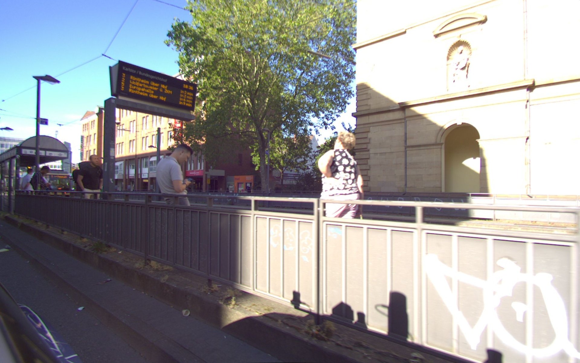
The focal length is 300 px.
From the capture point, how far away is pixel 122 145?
5539 centimetres

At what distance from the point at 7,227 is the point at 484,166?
23.3m

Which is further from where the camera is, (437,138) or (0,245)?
(437,138)

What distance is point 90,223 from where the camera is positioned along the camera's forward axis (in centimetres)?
563

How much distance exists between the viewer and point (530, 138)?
1435 cm

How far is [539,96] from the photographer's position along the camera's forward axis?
557 inches

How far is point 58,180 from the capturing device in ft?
111

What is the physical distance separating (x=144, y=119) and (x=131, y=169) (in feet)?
30.2

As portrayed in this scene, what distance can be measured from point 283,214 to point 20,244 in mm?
9062

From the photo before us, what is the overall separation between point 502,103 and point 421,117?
12.5 feet

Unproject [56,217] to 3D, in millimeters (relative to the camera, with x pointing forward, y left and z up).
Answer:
(7141, 5419, -850)

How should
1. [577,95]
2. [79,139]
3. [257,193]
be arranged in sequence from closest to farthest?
[257,193] < [577,95] < [79,139]

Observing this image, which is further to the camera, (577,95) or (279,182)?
(279,182)

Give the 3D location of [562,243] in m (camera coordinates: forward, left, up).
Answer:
(7.48, -6.86, -1.53)

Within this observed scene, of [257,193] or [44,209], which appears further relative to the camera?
[44,209]

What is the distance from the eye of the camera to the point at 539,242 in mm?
7708

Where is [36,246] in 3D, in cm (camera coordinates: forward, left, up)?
(693, 573, -147)

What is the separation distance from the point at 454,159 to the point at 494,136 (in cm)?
439

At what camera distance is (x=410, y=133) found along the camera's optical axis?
58.2 ft

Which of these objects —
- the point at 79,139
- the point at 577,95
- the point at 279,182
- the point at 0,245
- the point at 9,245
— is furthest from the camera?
the point at 79,139

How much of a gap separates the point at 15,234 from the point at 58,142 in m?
4.61

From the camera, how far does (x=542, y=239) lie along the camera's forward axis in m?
7.89

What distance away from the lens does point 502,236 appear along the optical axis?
27.7 feet
